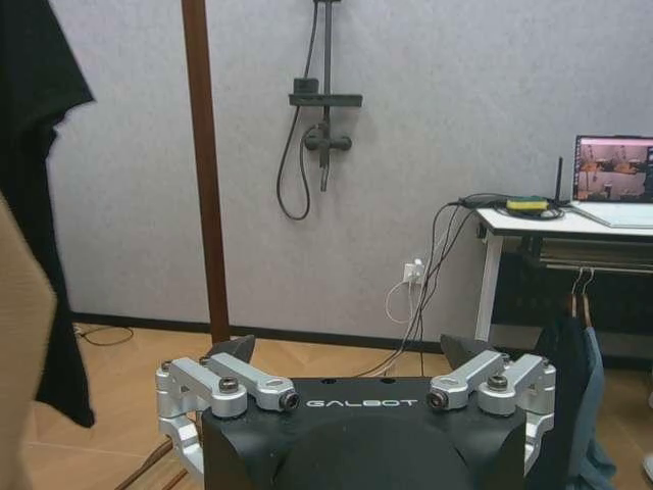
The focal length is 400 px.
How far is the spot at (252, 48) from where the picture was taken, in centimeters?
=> 160.4 centimeters.
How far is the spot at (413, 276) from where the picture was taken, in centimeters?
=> 176.5 centimeters.
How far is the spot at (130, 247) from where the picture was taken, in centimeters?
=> 194.7 centimeters.
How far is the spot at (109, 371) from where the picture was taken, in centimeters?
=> 171.8 centimeters.
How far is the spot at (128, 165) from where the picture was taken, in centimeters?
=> 182.9 centimeters.
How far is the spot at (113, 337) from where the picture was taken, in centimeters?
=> 198.5 centimeters.
